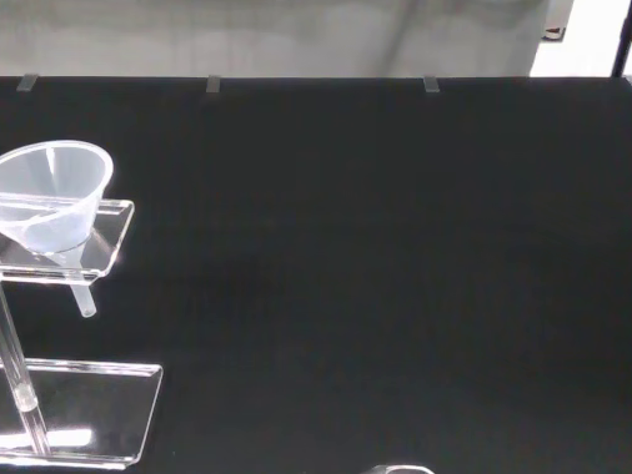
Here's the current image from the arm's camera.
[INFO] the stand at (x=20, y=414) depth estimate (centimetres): 60
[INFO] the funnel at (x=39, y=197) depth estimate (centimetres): 49
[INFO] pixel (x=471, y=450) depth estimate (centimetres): 59
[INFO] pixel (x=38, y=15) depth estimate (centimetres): 128
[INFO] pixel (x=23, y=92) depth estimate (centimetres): 100
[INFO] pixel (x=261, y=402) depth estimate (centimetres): 62
